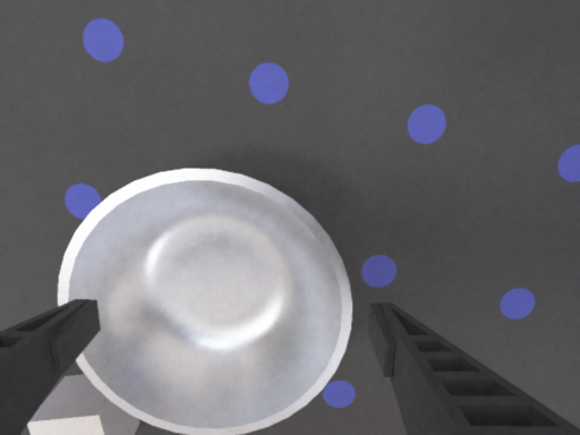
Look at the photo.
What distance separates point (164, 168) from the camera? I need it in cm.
about 13.9 cm
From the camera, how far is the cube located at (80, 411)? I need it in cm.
about 13.8 cm
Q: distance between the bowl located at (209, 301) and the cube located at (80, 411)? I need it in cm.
about 5.4 cm
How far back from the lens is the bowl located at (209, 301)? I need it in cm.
about 14.7 cm
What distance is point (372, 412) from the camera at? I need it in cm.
about 16.4 cm
